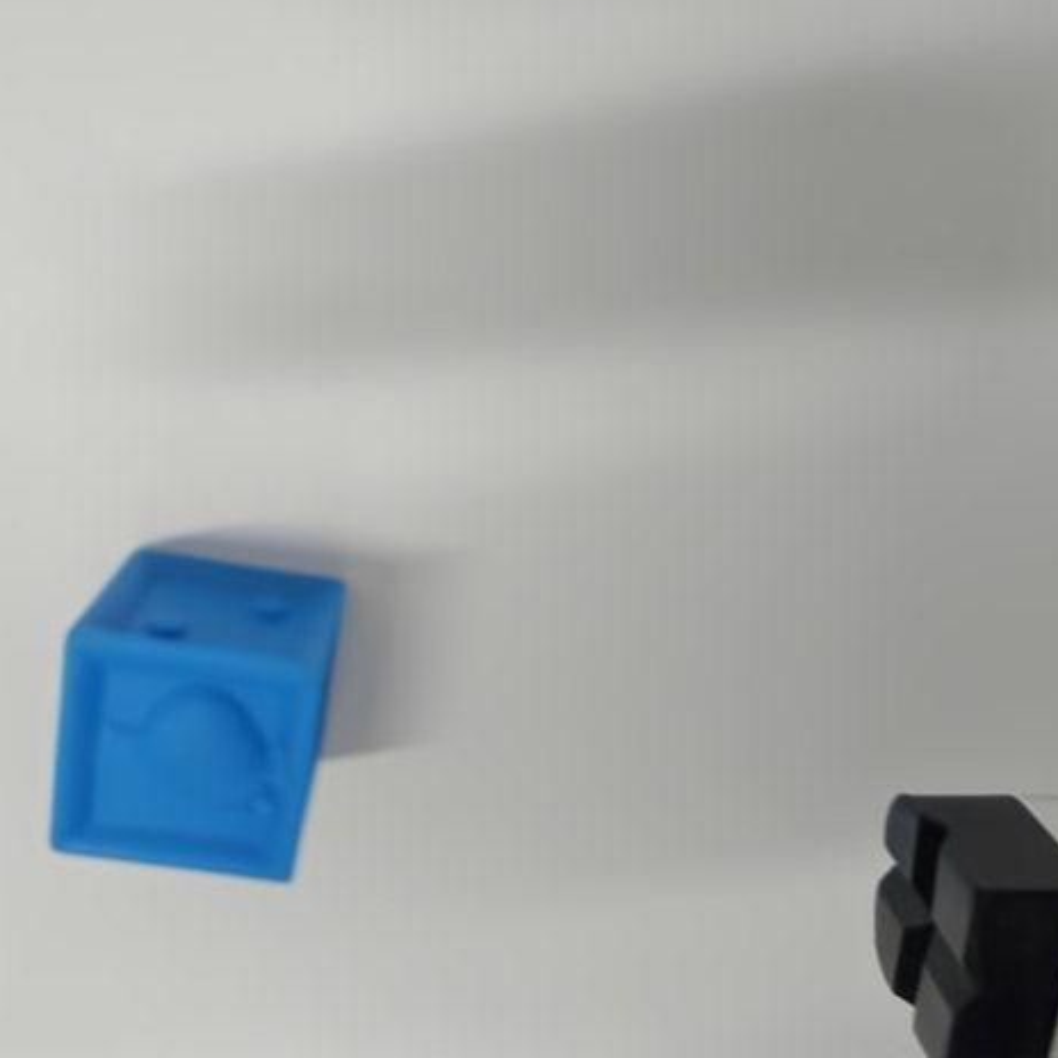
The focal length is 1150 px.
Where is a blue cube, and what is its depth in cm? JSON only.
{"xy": [199, 660], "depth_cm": 24.5}
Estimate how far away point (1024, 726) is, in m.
0.306
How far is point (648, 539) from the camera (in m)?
0.290
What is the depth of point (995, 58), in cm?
25.7
